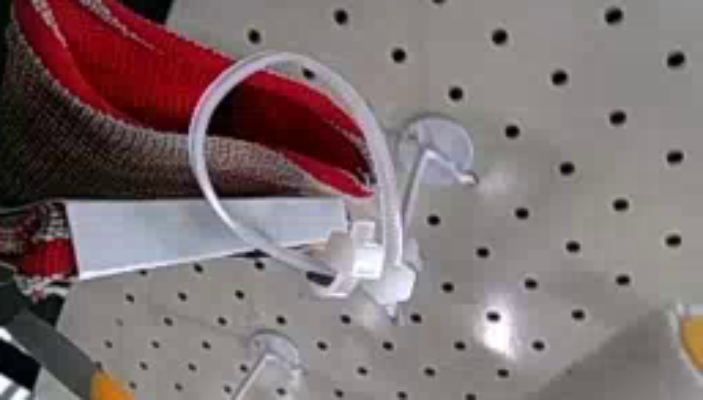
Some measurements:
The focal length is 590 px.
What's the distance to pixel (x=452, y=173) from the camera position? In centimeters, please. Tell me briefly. From the viewpoint of this photo, pixel (x=452, y=173) is 26.8 cm away.
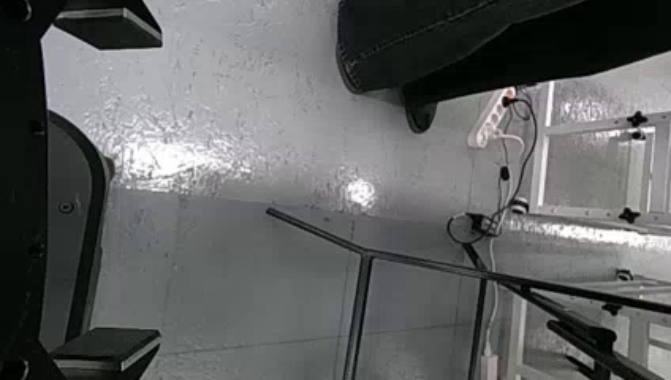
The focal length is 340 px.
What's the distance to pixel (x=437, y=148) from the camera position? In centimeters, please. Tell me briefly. From the viewpoint of this photo, pixel (x=437, y=148) is 99.4 cm away.
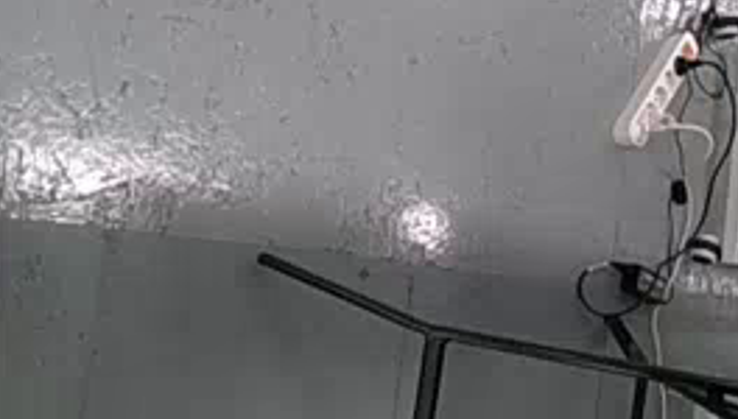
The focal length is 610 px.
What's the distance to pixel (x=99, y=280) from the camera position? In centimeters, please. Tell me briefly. From the viewpoint of this photo, pixel (x=99, y=280) is 64.7 cm away.
